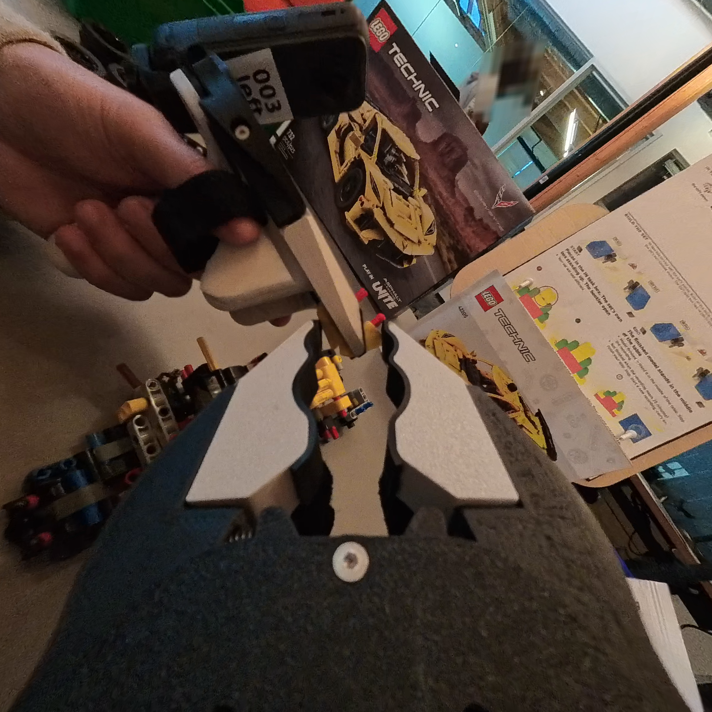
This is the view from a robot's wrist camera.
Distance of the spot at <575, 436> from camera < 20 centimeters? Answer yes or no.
No
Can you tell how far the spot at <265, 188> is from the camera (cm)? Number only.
12.3
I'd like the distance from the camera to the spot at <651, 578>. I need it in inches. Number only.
19.8
